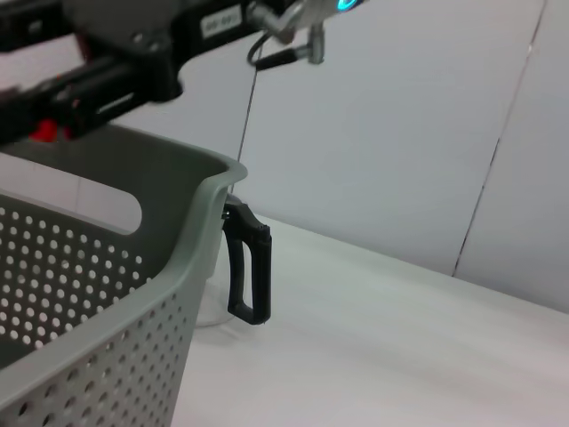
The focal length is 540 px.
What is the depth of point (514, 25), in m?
0.754
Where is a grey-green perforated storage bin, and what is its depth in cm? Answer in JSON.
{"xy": [109, 331], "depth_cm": 16.8}
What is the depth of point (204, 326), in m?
0.506
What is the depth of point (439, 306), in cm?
69.7
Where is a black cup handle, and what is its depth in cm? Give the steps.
Pixel: (242, 227)
Edges: (247, 205), (247, 322)
Size in the image = 322 - 205 = 117 px
Actual size: about 10.6 cm
Distance = focal length * actual size / size in the image = 540 * 10.6 / 117 = 48.9 cm
